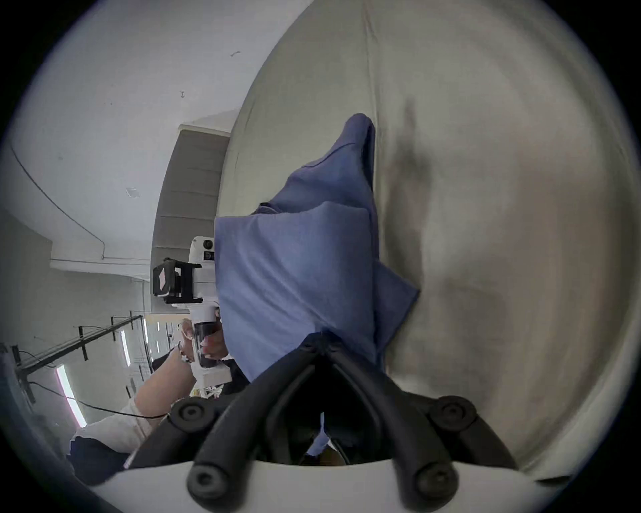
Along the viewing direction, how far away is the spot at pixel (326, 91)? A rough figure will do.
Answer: 0.14 m
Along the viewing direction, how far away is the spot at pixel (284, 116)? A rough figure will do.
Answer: 0.21 m
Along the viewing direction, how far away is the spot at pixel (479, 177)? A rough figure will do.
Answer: 0.06 m
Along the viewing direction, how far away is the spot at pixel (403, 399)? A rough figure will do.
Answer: 0.05 m
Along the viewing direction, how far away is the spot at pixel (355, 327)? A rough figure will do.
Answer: 0.10 m
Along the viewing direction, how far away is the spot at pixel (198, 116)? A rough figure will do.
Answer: 0.82 m
